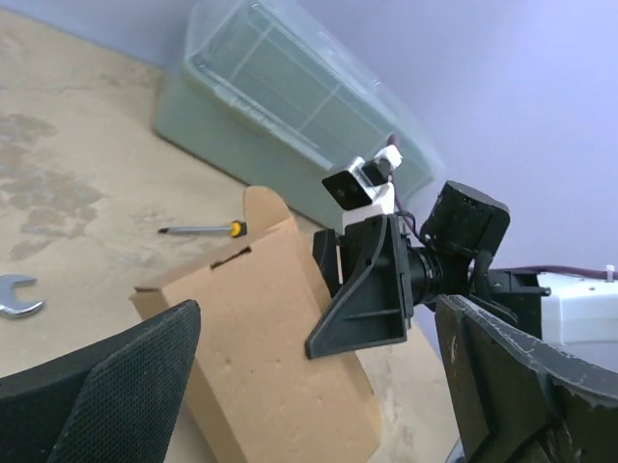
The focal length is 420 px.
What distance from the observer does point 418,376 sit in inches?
24.84

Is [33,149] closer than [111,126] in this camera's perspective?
Yes

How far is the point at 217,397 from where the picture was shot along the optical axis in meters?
0.247

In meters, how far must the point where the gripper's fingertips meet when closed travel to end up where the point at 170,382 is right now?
0.055

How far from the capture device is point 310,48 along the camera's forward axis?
0.495 meters

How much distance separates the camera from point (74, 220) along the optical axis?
0.389 meters

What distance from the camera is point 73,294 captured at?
34.4 centimetres

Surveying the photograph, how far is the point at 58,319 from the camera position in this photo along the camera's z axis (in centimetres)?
32.4

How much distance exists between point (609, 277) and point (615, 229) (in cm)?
31.0

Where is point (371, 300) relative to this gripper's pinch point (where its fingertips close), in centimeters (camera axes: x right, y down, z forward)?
(4.2, 2.7, 16.4)

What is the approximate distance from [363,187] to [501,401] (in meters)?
0.273

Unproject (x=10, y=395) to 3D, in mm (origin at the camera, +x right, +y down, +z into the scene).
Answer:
(-49, 27, 71)

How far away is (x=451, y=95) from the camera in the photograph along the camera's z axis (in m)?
0.740

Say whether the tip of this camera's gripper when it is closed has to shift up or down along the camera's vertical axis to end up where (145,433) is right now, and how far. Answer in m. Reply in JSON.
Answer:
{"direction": "down", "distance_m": 0.028}

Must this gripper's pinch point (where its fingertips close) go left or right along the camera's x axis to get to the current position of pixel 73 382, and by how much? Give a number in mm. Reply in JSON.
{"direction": "left", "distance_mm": 52}

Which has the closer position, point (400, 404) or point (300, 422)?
point (300, 422)

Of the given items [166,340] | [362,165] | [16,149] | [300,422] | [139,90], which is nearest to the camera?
[166,340]

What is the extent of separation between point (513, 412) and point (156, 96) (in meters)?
0.624

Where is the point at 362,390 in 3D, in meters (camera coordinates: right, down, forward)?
(0.041, 0.120, 0.308)

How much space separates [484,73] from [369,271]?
56.2 centimetres

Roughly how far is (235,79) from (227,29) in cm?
5.4

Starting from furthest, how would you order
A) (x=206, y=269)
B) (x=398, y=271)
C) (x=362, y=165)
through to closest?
1. (x=362, y=165)
2. (x=398, y=271)
3. (x=206, y=269)

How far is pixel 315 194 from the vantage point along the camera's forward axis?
25.17 inches

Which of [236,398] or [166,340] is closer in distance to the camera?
[166,340]

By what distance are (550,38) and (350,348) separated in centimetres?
64.3

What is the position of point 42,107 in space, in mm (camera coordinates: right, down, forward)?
(-272, -127, 448)

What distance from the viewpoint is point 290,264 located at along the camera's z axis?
28.4 cm
